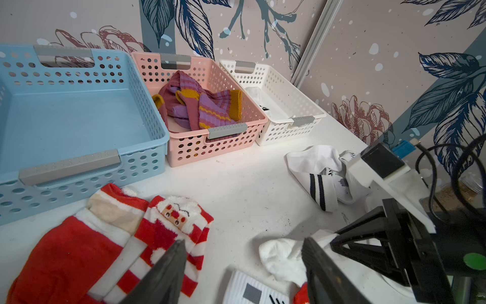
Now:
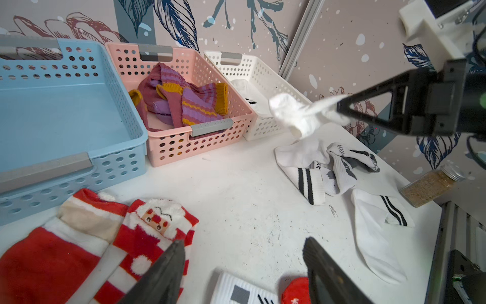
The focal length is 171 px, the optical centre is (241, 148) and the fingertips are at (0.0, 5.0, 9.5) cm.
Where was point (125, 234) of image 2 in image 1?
[146, 228]
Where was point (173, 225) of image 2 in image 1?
[190, 221]
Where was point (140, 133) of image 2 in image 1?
[162, 134]
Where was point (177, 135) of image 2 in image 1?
[194, 137]
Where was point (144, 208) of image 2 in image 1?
[164, 204]
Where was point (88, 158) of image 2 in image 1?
[118, 155]
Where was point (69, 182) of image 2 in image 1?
[99, 176]
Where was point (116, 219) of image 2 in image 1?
[137, 213]
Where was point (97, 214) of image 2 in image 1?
[120, 208]
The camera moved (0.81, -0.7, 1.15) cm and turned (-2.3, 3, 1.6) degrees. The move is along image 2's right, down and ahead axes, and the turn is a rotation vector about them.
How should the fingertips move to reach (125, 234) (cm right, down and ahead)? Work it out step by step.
In image 1: (146, 228)
Lens distortion: small
Without the rotation = (146, 228) rotated by (2.3, -3, -1.6) degrees = (138, 225)
Shift in x = 138 - 125 = 13 px
Pixels from centre = 138 - 241 = -103 px
Depth = (focal length * move right - pixels from centre * move ahead) / shift = (171 * 0.81 - (-103) * 1.15) / 13 = (138.51 - (-118.45)) / 13 = 256.96 / 13 = 19.8 cm
Right of the camera: about -13.5 cm
Down from the camera: about 9.4 cm
From the fingertips = (right, down, depth) - fingertips = (-13.5, 9.4, 19.8) - (0.0, 5.0, 9.5) = (-13.5, 4.4, 10.3) cm
Would the fingertips close on that exact spot? no
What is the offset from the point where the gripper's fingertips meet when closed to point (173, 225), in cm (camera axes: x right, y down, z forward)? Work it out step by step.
In image 1: (190, 221)
Lens distortion: small
Without the rotation = (190, 221) rotated by (2.3, -3, -1.6) degrees = (183, 216)
Shift in x = 183 - 173 = 10 px
Pixels from centre = 183 - 241 = -58 px
Depth = (focal length * move right - pixels from centre * move ahead) / shift = (171 * 0.81 - (-58) * 1.15) / 10 = (138.51 - (-66.7)) / 10 = 205.21 / 10 = 20.5 cm
Right of the camera: about -8.2 cm
Down from the camera: about 8.8 cm
From the fingertips = (right, down, depth) - fingertips = (-8.2, 8.8, 20.5) - (0.0, 5.0, 9.5) = (-8.2, 3.8, 11.0) cm
Would the fingertips close on that exact spot? no
